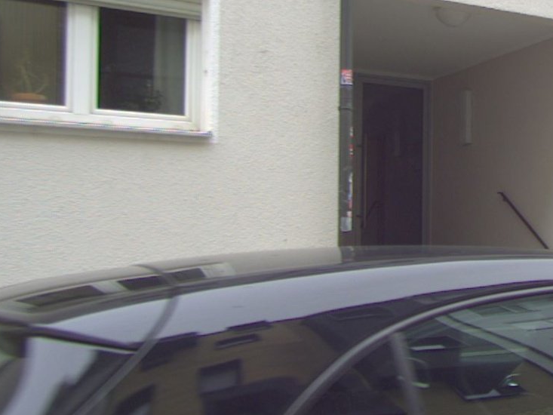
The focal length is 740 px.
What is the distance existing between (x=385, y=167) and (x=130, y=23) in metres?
4.73

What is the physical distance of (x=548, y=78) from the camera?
24.7 ft

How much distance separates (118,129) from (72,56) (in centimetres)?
58

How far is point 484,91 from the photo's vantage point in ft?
28.7

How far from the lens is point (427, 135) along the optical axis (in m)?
10.3

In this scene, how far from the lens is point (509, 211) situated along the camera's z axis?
8.20 meters

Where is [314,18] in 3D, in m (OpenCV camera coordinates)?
(0.29, -1.34, 5.60)

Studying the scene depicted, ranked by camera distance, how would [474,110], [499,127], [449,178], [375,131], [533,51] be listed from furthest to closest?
[375,131]
[449,178]
[474,110]
[499,127]
[533,51]

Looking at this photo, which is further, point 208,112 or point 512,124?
point 512,124

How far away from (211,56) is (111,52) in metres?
3.07

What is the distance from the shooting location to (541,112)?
7632mm

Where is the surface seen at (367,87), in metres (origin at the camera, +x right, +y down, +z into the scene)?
(1.43, -1.83, 11.73)

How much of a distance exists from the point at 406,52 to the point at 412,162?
2048mm

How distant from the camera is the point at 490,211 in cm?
859

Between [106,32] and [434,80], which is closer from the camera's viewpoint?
[106,32]

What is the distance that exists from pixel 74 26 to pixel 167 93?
732 mm

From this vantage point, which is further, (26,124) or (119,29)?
(119,29)

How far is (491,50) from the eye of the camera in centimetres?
862

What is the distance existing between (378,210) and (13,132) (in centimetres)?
775

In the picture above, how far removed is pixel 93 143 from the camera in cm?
528

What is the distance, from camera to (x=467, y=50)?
29.0ft

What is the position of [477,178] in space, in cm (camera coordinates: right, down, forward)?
(245, -35, 892)

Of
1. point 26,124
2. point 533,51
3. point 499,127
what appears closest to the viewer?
point 26,124
